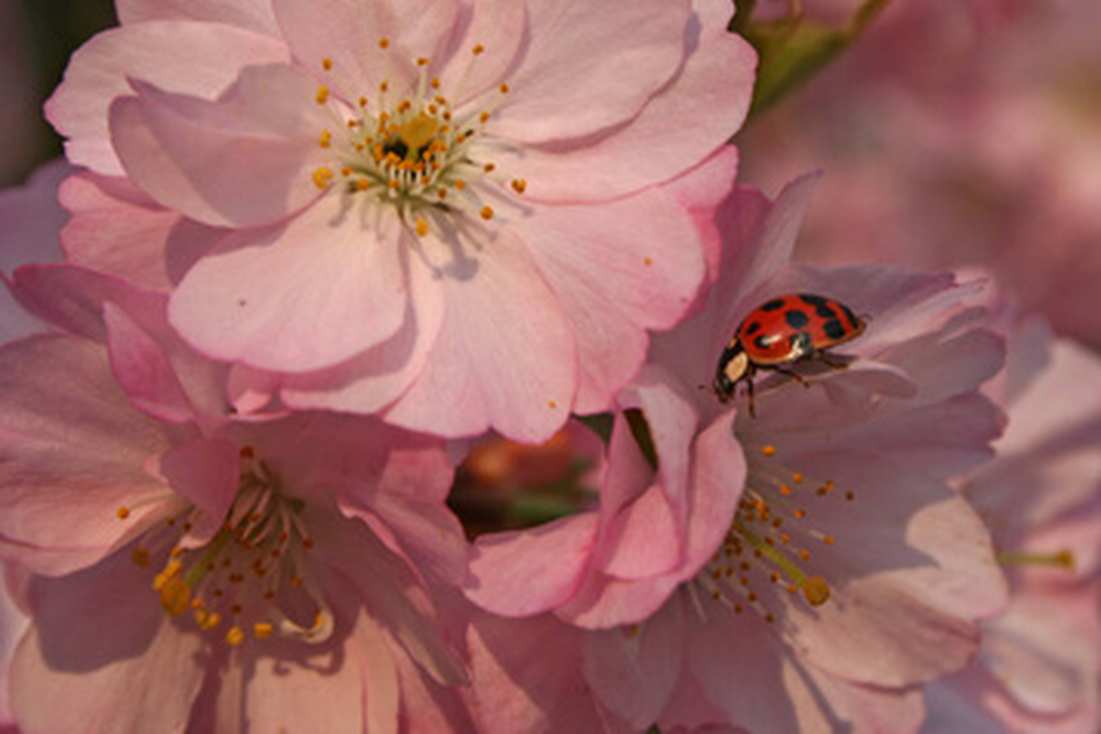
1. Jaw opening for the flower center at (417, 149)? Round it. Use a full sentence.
A grasp on the flower center at (417, 149) requires a jaw opening of about 1 cm.
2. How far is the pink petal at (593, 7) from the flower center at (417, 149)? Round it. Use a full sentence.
Measured point to point, the pink petal at (593, 7) and the flower center at (417, 149) are 1 cm apart.
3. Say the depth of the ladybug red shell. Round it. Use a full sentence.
From where the picture was taken, the ladybug red shell is about 10 cm away.
